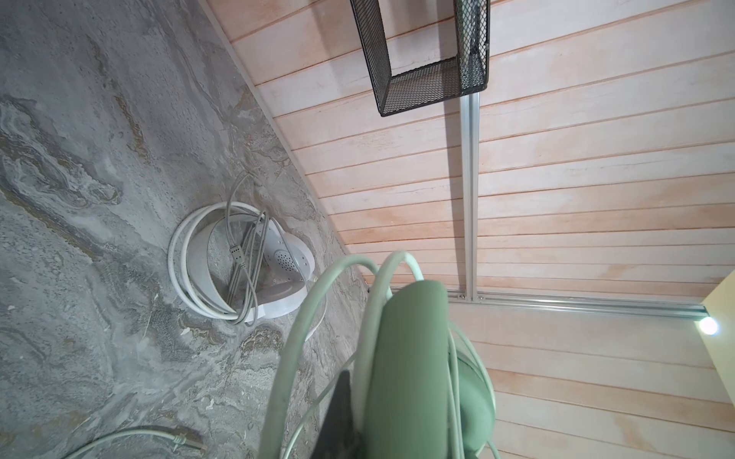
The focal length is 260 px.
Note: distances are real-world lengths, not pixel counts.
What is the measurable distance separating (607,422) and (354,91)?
3.140 feet

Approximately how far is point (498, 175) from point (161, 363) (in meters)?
0.66

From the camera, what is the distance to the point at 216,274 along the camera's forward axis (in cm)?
40.0

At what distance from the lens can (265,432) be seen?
2.80 inches

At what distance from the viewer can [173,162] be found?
34.5 cm

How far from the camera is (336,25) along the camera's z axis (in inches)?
16.28

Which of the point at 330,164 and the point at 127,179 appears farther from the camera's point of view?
the point at 330,164

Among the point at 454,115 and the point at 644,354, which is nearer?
the point at 454,115

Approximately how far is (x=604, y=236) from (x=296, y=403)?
2.664 feet

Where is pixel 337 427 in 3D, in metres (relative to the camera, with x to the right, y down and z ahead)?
(-0.006, 0.047, 0.067)

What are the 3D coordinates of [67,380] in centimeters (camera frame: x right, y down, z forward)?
(-28.2, 13.0, 24.8)

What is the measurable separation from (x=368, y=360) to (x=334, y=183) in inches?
24.28

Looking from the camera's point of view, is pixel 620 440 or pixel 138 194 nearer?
pixel 138 194

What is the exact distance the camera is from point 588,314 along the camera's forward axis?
784 millimetres

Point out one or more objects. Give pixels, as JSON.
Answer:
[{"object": "green headband", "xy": [410, 358]}]

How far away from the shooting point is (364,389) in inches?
2.84

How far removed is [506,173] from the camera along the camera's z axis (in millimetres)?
557

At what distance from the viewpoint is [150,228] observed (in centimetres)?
31.8
